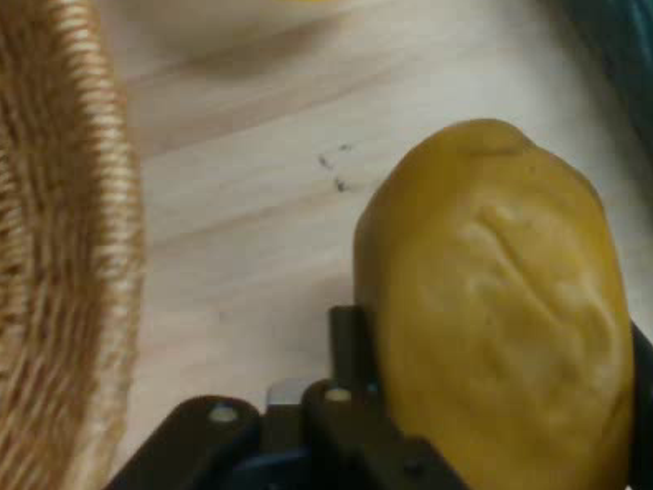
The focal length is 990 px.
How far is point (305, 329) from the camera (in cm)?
27.9
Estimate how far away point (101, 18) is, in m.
0.292
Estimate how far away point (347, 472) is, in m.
0.118
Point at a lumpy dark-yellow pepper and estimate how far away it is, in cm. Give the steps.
Location: (497, 317)
Edges: (377, 349), (626, 297)
Size in pixels = sqrt((626 - 377)^2 + (349 - 297)^2) = 254 px
True size ≈ 4.0 cm
Distance from the camera = focal length * true size / size in pixels = 990 * 4.0 / 254 = 15.6 cm
